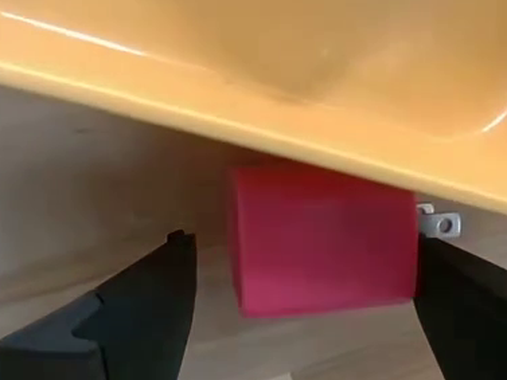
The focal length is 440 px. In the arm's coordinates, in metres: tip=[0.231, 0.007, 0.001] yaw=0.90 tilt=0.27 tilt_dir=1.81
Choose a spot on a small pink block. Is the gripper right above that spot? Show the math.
Small pink block: pixel (326, 257)
Spot straight below the gripper: (308, 248)
Gap right in the image ≈ 0.000 m
Gap up in the image ≈ 0.003 m
Image right, in the arm's axes = (cos(yaw), sin(yaw)) = (cos(0.90), sin(0.90)) = (0.622, 0.783)
Image up, in the arm's axes = (-sin(yaw), cos(yaw)) = (-0.783, 0.622)
Move = gap right · image right + gap up · image up = 0.000 · (0.622, 0.783) + 0.003 · (-0.783, 0.622) = (-0.002, 0.002) m
New position = tip + move = (0.231, 0.007) + (-0.002, 0.002) = (0.229, 0.009) m
Length of the move = √((-0.002)² + 0.002²) = 0.003 m
Lined up (within 0.02 m)? 0.003 < 0.02, so yes
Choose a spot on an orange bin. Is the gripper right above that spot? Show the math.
Orange bin: pixel (233, 53)
Spot straight below the gripper: (308, 248)
Gap right in the image ≈ -0.016 m
Gap up in the image ≈ 0.049 m
Image right, in the arm's axes = (cos(yaw), sin(yaw)) = (cos(0.90), sin(0.90)) = (0.622, 0.783)
Image up, in the arm's axes = (-sin(yaw), cos(yaw)) = (-0.783, 0.622)
Move = gap right · image right + gap up · image up = -0.016 · (0.622, 0.783) + 0.049 · (-0.783, 0.622) = (-0.048, 0.018) m
New position = tip + move = (0.231, 0.007) + (-0.048, 0.018) = (0.183, 0.025) m
Length of the move = √((-0.048)² + 0.018²) = 0.051 m
Lined up (within 0.02 m)? 0.051 ≥ 0.02, so no
